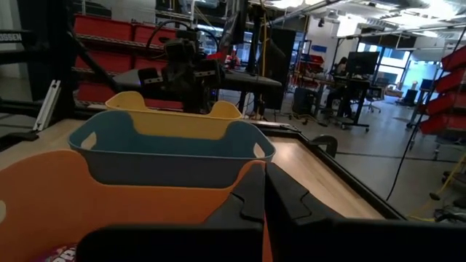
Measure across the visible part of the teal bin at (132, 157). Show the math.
Real size ≈ 26.1 cm
Opposite edges: (70, 145), (273, 153)
Apparent size = √((273 - 70)² + (153 - 145)²) = 203 px
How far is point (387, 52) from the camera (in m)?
5.28
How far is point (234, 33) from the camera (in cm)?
108.6
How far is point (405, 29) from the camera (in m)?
5.04
